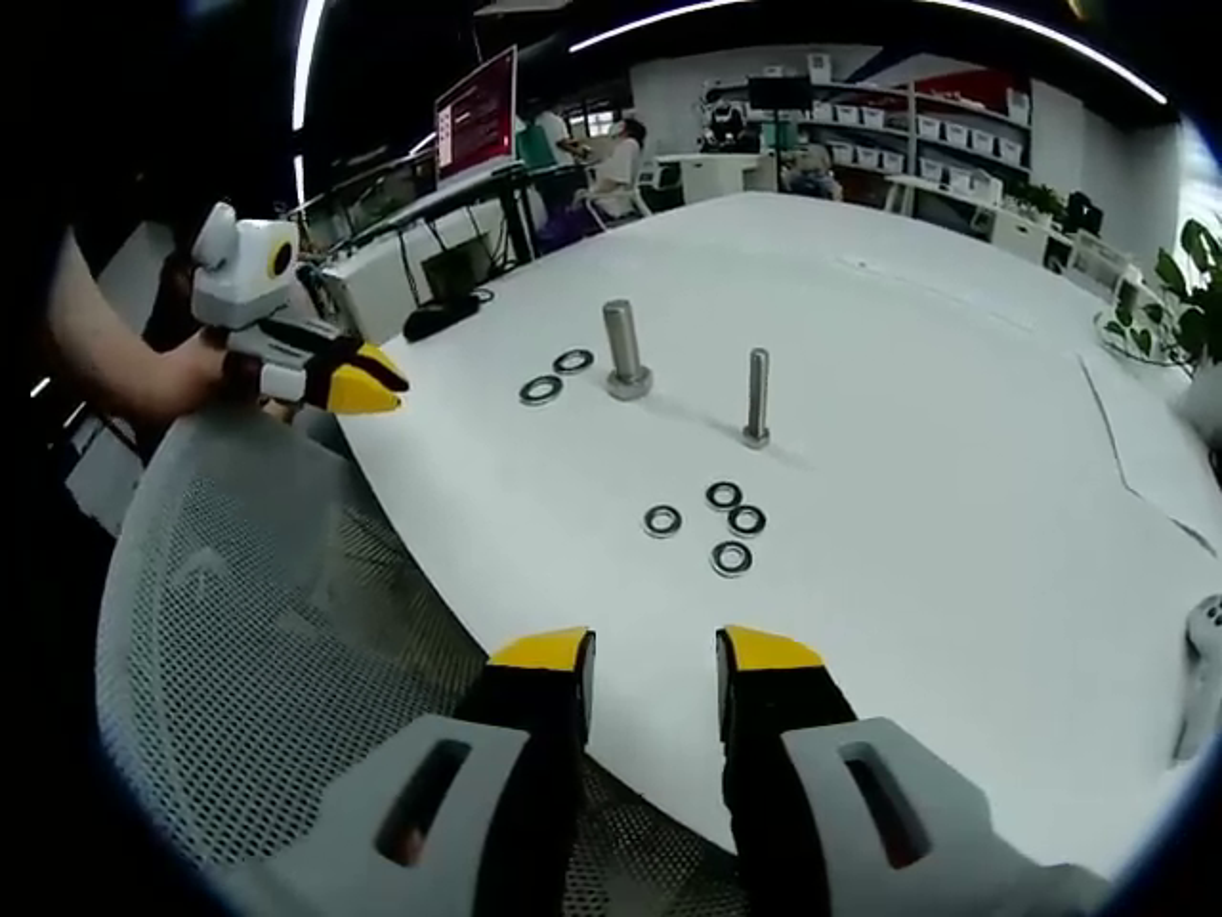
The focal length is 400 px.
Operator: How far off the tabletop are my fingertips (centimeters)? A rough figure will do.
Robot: 4 centimetres.
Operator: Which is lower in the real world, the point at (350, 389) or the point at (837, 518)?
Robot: The point at (837, 518).
